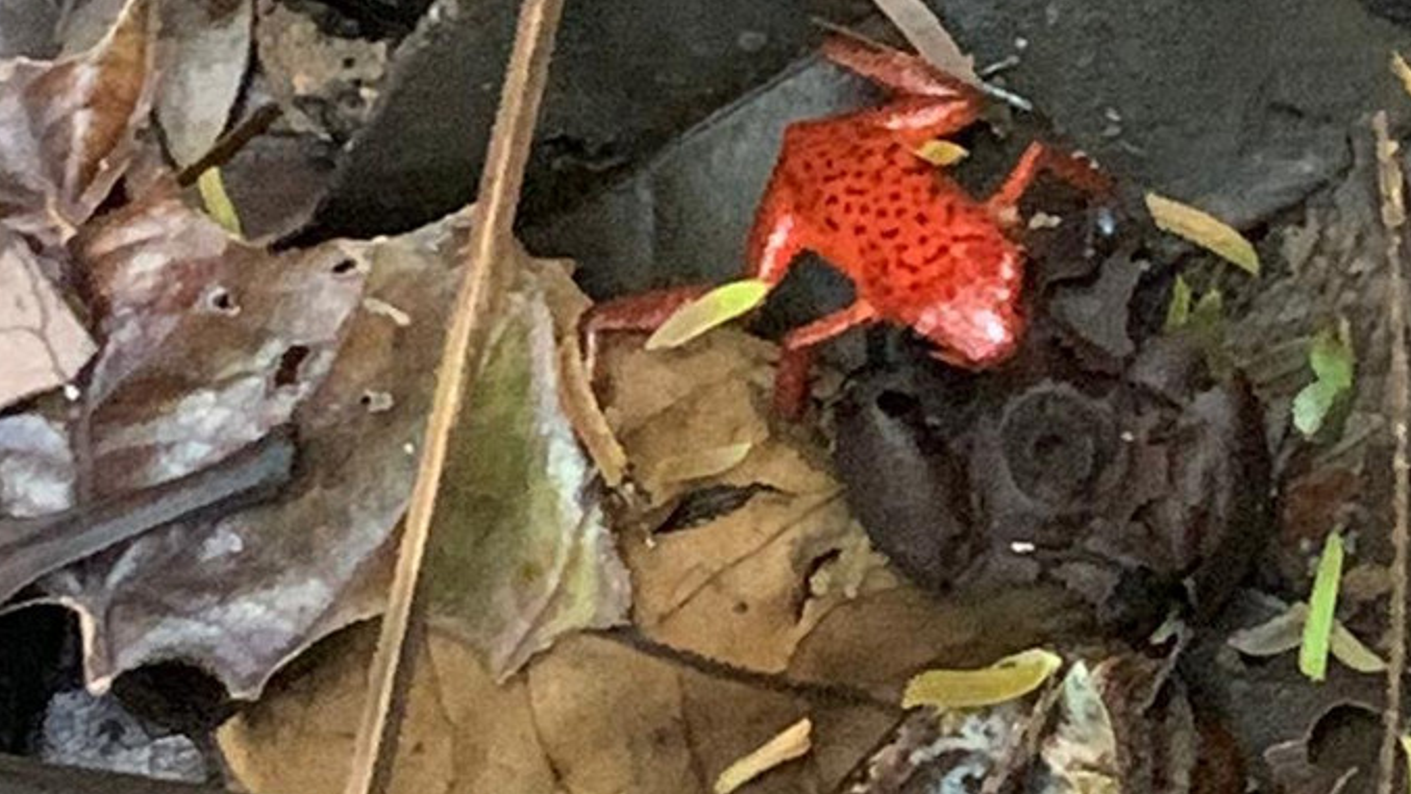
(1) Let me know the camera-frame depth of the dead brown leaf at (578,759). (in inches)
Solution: The distance between the lens and the dead brown leaf at (578,759) is 9.5 inches.
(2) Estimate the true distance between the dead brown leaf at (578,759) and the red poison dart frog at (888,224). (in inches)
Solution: Measured point to point, the dead brown leaf at (578,759) and the red poison dart frog at (888,224) are 1.7 inches apart.
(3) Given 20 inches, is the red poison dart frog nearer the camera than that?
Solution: Yes
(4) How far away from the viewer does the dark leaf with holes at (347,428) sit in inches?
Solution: Seen from the camera, the dark leaf with holes at (347,428) lies at a depth of 9.6 inches.
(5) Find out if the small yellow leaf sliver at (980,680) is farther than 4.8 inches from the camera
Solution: Yes
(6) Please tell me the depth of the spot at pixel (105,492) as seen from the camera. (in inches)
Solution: From where the picture was taken, the spot at pixel (105,492) is about 9.5 inches away.
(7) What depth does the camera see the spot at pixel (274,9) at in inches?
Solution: The spot at pixel (274,9) sits 10.3 inches from the camera.
